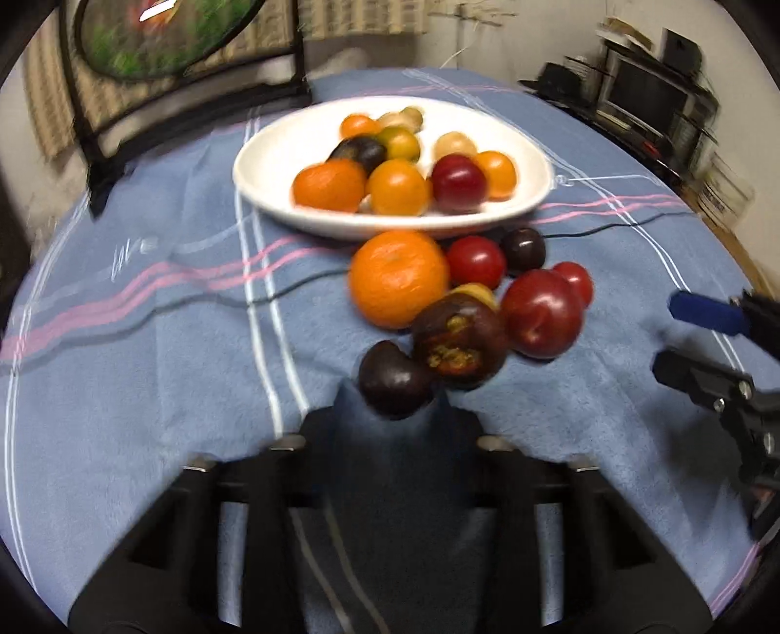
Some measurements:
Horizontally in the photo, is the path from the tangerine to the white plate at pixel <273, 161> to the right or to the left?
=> left
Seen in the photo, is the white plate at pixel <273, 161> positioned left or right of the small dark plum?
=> left
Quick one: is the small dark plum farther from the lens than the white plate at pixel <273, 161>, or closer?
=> closer
